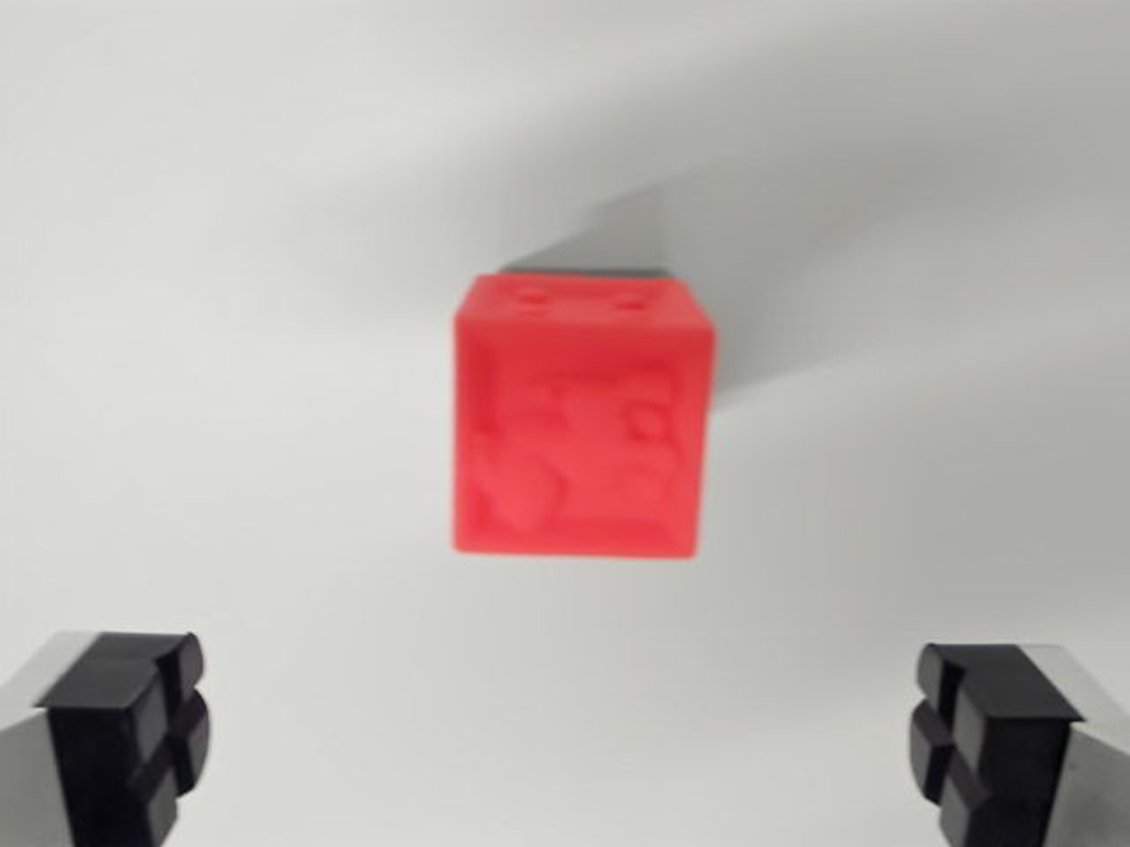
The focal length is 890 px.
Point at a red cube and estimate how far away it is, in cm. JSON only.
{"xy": [583, 371], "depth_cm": 18.9}
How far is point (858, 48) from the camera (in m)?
0.27
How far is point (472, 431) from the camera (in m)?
0.19
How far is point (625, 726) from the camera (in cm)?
33.7
